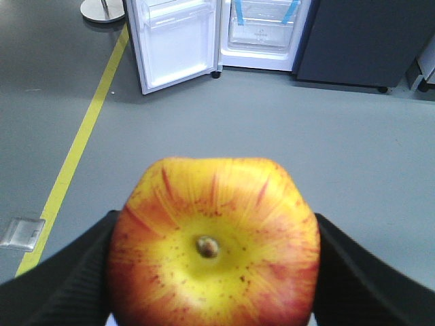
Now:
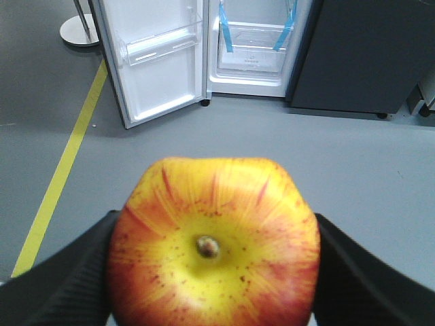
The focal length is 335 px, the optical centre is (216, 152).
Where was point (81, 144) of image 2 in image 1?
[102, 108]
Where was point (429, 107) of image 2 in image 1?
[427, 81]
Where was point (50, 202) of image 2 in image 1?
[74, 157]
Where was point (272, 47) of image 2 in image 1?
[281, 21]
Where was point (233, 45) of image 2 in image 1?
[244, 18]
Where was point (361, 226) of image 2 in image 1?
[360, 185]
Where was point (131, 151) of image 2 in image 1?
[147, 116]
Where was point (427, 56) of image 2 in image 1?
[424, 28]
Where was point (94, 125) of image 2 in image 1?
[112, 92]
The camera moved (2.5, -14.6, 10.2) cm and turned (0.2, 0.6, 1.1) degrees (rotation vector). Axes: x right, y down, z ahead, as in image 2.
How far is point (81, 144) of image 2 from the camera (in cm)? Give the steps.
Match in image 1: (102, 108)
Lens distortion: small
Corrected for the turn = (102, 108) rotated by (-0.2, -0.6, -1.1) degrees = (97, 111)
Parallax in y = 111 - 144 = -33 px
Pixels from centre = 111 - 152 = -41 px
Depth = (focal length * move down - pixels from centre * move ahead) / parallax = (335 * (-14.6) - (-41) * 10.2) / (-33) = (-4891 - (-418.2)) / (-33) = -4472.8 / (-33) = 135.5 cm
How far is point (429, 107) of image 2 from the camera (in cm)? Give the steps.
Match in image 1: (427, 81)
Lens distortion: small
Corrected for the turn = (427, 81) rotated by (-0.2, -0.6, -1.1) degrees = (421, 79)
Parallax in y = 79 - 107 = -28 px
Pixels from centre = 79 - 152 = -73 px
Depth = (focal length * move down - pixels from centre * move ahead) / parallax = (335 * (-14.6) - (-73) * 10.2) / (-28) = (-4891 - (-744.6)) / (-28) = -4146.4 / (-28) = 148.1 cm
